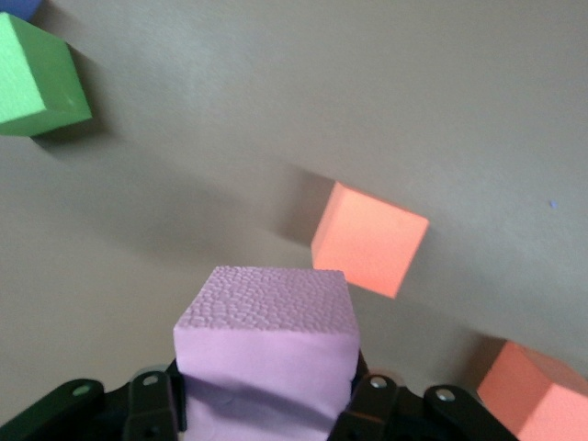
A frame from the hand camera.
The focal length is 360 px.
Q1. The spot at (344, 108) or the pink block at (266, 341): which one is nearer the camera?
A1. the pink block at (266, 341)

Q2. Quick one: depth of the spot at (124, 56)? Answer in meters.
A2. around 0.28 m

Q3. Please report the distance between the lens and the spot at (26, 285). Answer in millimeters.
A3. around 320 mm

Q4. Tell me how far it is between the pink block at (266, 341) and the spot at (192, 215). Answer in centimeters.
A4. around 21 cm

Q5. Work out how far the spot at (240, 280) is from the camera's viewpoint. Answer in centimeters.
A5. around 15 cm

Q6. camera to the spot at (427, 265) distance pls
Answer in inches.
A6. around 12 in

